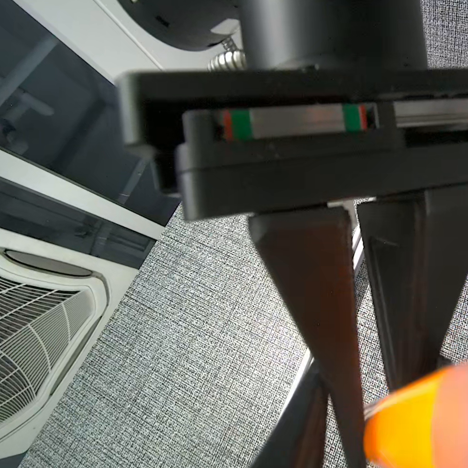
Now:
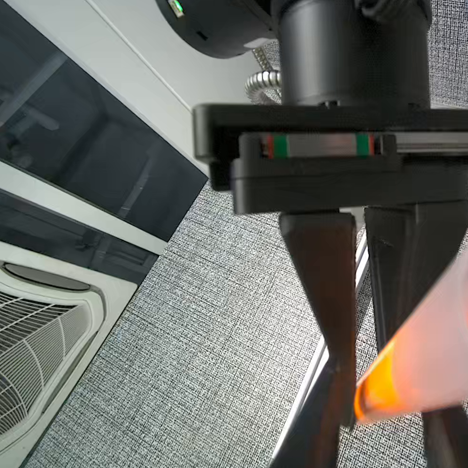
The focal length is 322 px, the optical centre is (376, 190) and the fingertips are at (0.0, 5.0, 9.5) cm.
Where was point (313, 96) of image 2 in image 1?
[283, 63]
